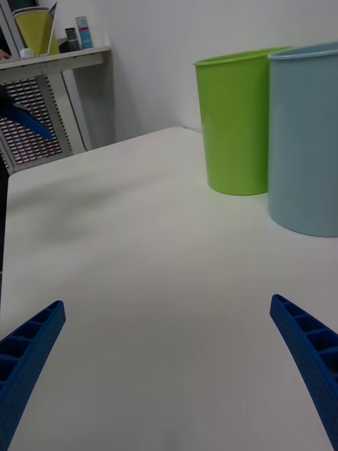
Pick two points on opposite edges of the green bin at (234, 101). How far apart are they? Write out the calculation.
Actual size: about 26.2 cm
Edge pixels: (238, 53), (253, 193)
Apparent size = sqrt((253 - 238)^2 + (193 - 53)^2) = 141 px
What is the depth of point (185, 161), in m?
0.708
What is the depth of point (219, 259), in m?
0.372
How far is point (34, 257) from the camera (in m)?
0.446
